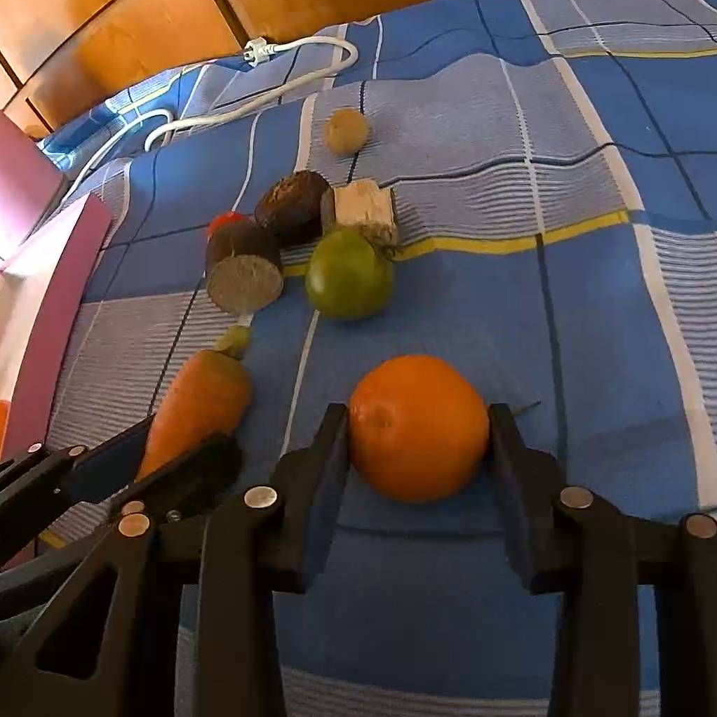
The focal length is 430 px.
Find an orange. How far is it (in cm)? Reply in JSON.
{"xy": [416, 416], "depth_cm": 10.1}
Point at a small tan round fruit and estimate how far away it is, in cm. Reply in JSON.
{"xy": [346, 131], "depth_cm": 22.4}
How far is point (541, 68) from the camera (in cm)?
23.2
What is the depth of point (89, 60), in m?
0.371
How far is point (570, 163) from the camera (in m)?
0.180
